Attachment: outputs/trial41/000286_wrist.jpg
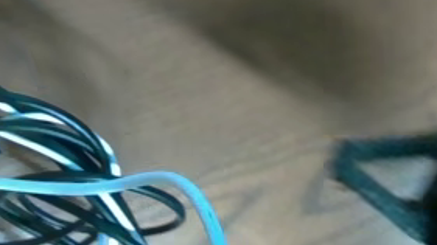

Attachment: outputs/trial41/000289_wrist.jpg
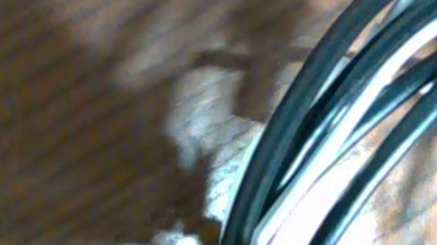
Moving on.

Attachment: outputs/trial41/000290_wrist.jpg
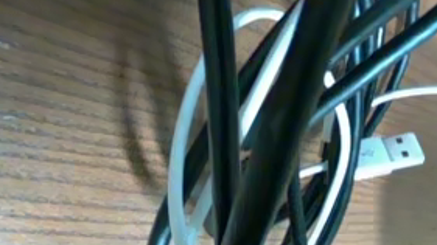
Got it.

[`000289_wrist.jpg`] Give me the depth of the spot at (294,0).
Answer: Approximately 4.3 in
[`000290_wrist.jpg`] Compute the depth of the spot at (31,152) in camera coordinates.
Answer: Approximately 4.9 in
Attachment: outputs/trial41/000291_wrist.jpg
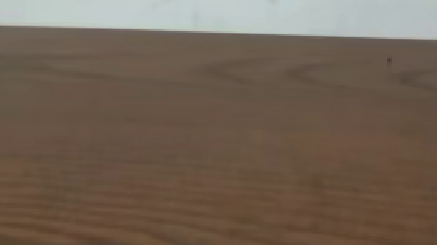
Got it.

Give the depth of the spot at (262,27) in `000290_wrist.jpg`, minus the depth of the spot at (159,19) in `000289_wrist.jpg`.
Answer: 2.2 in
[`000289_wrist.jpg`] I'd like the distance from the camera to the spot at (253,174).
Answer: Approximately 3.4 in
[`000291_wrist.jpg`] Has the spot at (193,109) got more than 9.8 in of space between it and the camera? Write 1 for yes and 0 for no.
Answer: 1
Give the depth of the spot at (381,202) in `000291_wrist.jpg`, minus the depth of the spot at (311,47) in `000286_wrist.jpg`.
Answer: -3.0 in
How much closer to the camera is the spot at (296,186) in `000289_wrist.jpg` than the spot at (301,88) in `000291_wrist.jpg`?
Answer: 16.1 in
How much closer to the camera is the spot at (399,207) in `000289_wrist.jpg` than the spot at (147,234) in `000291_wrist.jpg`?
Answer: 8.0 in
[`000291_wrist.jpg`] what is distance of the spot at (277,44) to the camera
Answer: Approximately 23.2 in
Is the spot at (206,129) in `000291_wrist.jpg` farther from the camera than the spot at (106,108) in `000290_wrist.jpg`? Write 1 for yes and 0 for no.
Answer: 1
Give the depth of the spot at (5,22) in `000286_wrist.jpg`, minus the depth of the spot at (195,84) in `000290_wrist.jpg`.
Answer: 7.0 in
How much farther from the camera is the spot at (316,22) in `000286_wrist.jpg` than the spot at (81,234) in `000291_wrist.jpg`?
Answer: 4.2 in
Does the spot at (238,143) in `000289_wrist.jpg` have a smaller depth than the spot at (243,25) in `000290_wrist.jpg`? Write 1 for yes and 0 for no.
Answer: 1
